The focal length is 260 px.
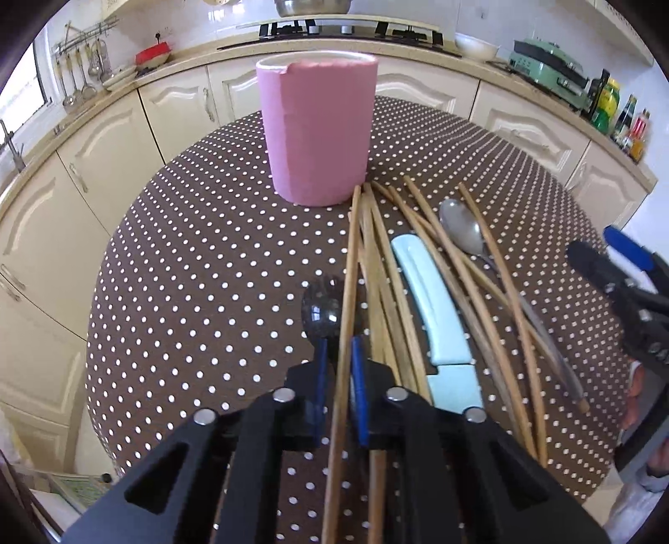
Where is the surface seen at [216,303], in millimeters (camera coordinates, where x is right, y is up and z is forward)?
(-71, -14, 141)

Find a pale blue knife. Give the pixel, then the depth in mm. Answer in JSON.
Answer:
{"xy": [435, 309], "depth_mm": 136}

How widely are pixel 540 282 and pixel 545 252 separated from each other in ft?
0.127

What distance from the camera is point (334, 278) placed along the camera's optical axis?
15.1 centimetres

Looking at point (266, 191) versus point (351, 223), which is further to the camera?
point (266, 191)

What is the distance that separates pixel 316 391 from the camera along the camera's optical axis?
78mm

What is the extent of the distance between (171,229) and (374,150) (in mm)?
202

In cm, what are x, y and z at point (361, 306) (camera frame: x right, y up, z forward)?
(1.4, -1.5, 14.2)

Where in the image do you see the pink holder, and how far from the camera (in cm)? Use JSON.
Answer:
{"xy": [317, 129], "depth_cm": 13.3}

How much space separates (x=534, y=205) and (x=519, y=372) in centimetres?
19.0

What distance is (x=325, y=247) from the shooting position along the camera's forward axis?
0.165 metres

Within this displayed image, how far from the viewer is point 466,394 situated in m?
0.109

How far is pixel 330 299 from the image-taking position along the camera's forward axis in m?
0.141

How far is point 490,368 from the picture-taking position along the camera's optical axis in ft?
0.395

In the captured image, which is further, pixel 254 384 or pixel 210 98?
pixel 210 98

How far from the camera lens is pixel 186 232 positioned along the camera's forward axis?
6.80 inches

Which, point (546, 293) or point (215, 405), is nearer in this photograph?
point (215, 405)

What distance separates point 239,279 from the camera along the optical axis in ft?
0.494

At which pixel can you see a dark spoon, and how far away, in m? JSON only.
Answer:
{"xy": [321, 309], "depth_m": 0.138}

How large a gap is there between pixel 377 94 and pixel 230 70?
45.4 cm

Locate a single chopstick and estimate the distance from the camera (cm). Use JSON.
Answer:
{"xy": [349, 267], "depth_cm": 15.1}
